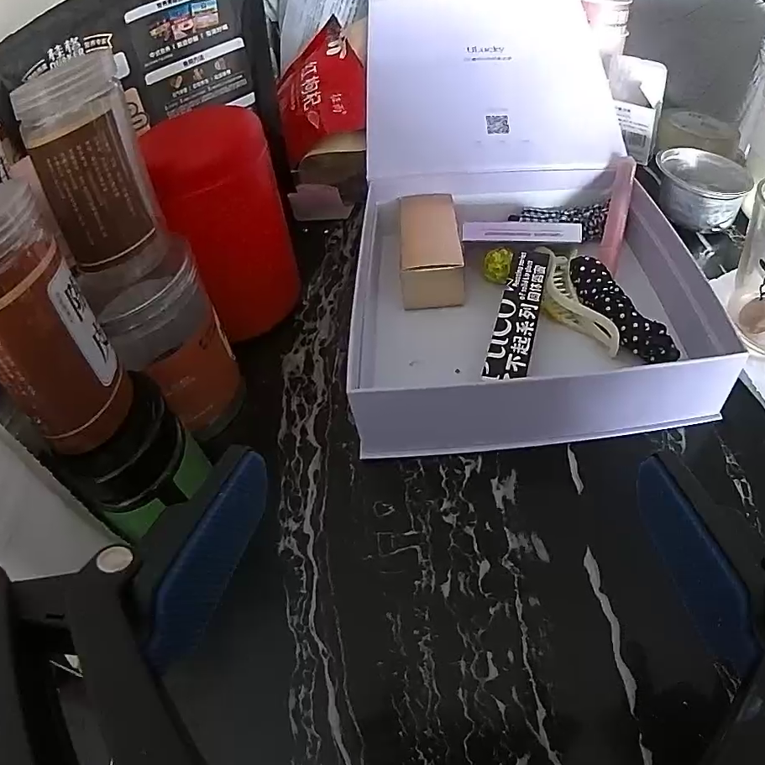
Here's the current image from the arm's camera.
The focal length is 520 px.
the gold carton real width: 4.3 cm.
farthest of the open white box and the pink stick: The pink stick.
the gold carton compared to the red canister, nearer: The red canister.
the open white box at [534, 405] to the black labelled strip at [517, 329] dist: 6.5 cm.
